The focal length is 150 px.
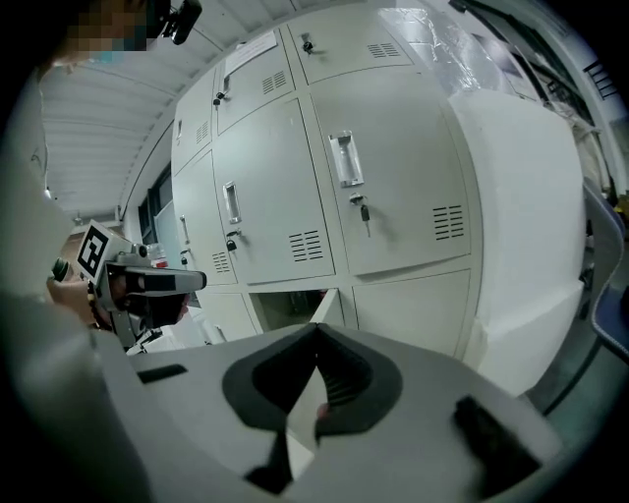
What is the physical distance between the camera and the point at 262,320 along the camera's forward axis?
16.77 inches

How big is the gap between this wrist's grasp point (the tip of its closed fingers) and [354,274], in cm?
19.7

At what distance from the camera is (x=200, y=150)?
364 millimetres

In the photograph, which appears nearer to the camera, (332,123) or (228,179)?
(332,123)

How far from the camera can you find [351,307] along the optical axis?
12.41 inches

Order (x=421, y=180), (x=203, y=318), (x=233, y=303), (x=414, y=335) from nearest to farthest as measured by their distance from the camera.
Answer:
(x=421, y=180), (x=414, y=335), (x=233, y=303), (x=203, y=318)

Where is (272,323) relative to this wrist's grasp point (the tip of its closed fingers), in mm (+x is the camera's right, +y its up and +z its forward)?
(-141, -198, 358)

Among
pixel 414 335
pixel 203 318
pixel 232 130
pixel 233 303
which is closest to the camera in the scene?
pixel 414 335

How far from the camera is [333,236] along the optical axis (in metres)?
0.296

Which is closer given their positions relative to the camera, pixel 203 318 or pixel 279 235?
pixel 279 235

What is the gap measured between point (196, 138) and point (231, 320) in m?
0.666

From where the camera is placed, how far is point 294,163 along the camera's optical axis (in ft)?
0.943

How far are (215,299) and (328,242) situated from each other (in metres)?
0.458

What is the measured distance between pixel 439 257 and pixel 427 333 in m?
0.186

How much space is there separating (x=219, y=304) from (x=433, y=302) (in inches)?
24.85

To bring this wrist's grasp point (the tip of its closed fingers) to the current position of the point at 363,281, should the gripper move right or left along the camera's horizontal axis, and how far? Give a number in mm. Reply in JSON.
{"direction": "right", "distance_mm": 104}

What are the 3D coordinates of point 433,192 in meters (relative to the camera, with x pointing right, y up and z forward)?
(0.213, 0.105, 0.218)

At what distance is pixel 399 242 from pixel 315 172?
8.30 inches

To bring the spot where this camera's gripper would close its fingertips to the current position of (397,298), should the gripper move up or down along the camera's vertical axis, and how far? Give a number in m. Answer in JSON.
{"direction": "down", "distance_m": 0.048}

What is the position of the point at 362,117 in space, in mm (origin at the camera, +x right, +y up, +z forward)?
(87, 251, 219)

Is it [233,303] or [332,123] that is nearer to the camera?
[332,123]

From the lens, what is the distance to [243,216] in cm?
34.5

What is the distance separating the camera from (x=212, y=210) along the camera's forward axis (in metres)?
0.382

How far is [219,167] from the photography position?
1.136 feet

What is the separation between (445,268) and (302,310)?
1.802 feet

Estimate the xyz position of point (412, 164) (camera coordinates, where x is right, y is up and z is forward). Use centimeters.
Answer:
(17.2, 15.4, 21.8)

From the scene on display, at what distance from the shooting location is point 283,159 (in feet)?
0.957
